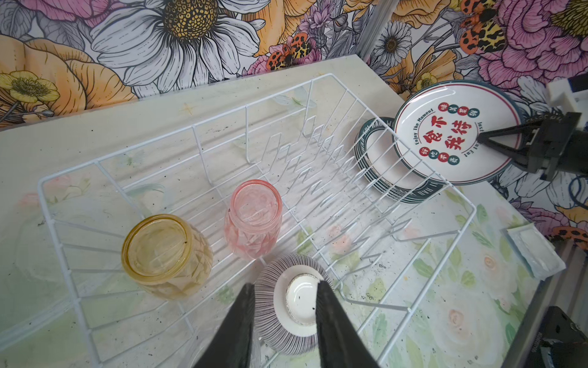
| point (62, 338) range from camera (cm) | 23.7 |
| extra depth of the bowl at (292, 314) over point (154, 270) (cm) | 3.2 |
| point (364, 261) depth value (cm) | 35.7 |
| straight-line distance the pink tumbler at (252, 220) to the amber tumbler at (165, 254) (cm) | 8.9 |
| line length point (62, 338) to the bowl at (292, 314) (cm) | 26.6 |
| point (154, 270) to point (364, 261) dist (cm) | 31.1 |
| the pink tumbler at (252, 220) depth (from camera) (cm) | 23.2 |
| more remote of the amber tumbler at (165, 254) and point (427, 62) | point (427, 62) |
